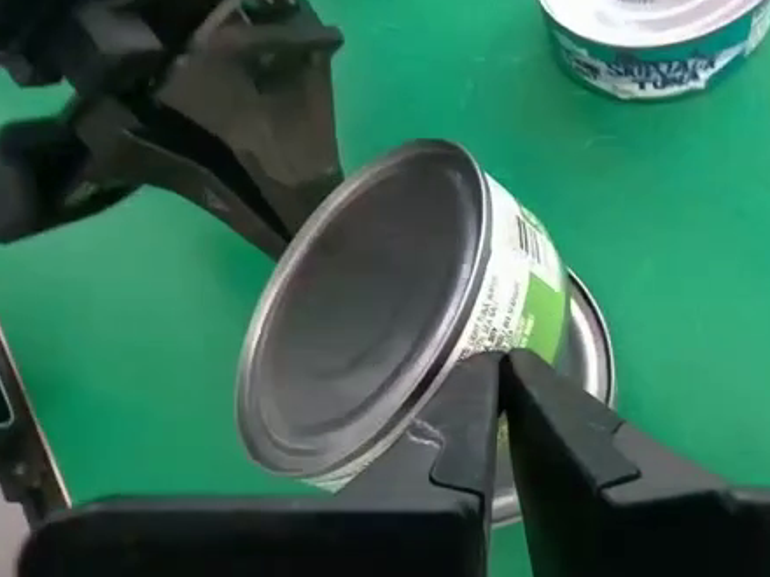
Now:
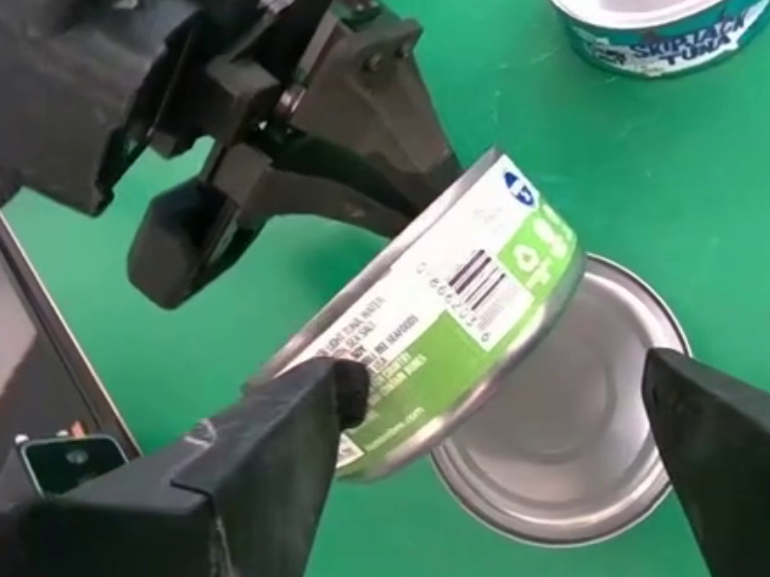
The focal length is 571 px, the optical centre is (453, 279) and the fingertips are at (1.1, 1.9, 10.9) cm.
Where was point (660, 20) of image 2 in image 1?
[639, 42]
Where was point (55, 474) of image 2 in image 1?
out of view
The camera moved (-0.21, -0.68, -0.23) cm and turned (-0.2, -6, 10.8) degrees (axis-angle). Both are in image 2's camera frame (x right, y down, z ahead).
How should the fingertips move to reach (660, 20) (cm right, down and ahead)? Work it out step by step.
In image 1: (639, 42)
Lens distortion: small
With the camera's turn undone = (639, 42) rotated by (0.2, 6, -10.8) degrees = (657, -7)
Shift in y = -7 - 20 = -27 px
Pixels from centre = -7 - 279 = -286 px
Depth = (focal length * move down - pixels from centre * move ahead) / shift = (571 * (-0.68) - (-286) * (-0.23)) / (-27) = (-388.28 - 65.78) / (-27) = -454.06 / (-27) = 16.8 cm
Right of the camera = (x - centre x) * depth / focal length = (660 - 453) * 16.8 / 571 = 6.1 cm
Down from the camera = (y - centre y) * depth / focal length = (20 - 279) * 16.8 / 571 = -7.6 cm
Offset = (right, down, depth) - fingertips = (6.1, -7.6, 16.8) - (1.1, 1.9, 10.9) = (5.0, -9.5, 5.9) cm
Between the fingers? no
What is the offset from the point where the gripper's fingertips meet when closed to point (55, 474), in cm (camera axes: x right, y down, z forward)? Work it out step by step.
In image 1: out of view, so can't triangulate
Depth ≈ 25.0 cm
Right of the camera ≈ -17.7 cm
Down from the camera ≈ 8.7 cm
Offset = (right, down, depth) - fingertips = (-17.7, 8.7, 25.0) - (1.1, 1.9, 10.9) = (-18.8, 6.8, 14.1) cm
Between the fingers? no
